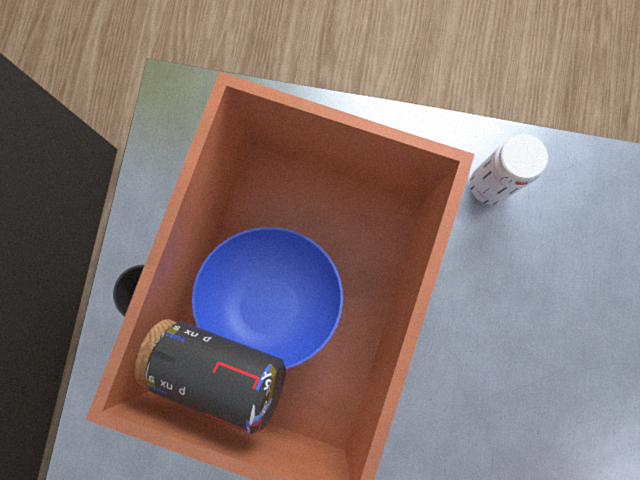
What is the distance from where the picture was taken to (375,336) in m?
0.79

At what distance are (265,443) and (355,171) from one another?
1.247ft

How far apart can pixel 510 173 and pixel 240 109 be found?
343mm

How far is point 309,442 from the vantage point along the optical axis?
74.2 centimetres

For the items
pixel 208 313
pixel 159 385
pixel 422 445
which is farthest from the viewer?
pixel 422 445

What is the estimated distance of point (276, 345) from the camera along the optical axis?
70.5 cm

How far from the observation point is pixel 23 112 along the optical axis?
107.5 centimetres

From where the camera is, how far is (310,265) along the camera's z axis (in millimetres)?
735

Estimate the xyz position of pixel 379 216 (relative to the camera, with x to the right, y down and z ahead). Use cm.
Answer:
(8.8, -3.5, 81.5)

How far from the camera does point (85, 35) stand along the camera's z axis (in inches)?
62.37

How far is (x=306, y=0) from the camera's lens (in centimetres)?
159.6

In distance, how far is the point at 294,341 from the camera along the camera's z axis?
0.70 meters

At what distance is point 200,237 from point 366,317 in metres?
0.26

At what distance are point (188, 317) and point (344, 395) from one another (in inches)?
9.86

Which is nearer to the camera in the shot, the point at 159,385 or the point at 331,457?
the point at 159,385

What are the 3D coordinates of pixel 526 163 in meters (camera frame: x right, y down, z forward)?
(0.255, -0.094, 0.678)

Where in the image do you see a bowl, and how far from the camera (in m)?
(270, 293), 0.735 m

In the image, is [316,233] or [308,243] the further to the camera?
[316,233]
